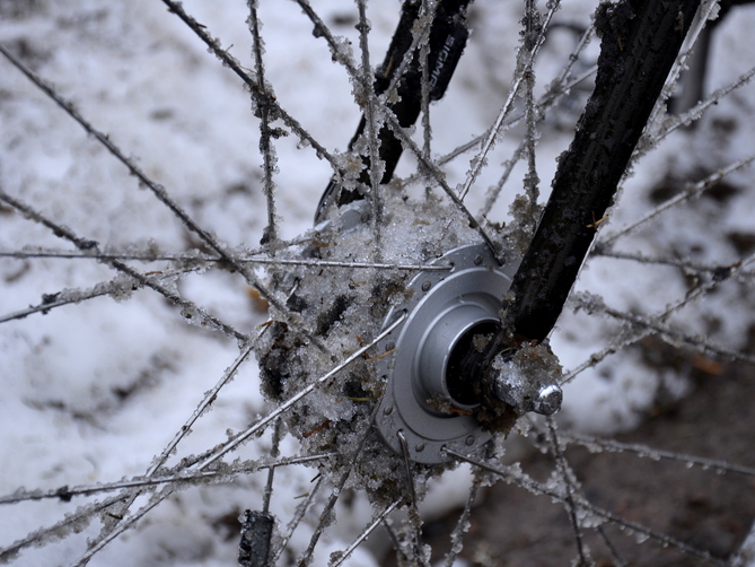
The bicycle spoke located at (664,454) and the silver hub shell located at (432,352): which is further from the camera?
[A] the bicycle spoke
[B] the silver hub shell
[A] the bicycle spoke
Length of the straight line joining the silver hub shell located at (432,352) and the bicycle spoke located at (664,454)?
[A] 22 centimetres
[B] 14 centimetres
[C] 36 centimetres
[B] 14 centimetres
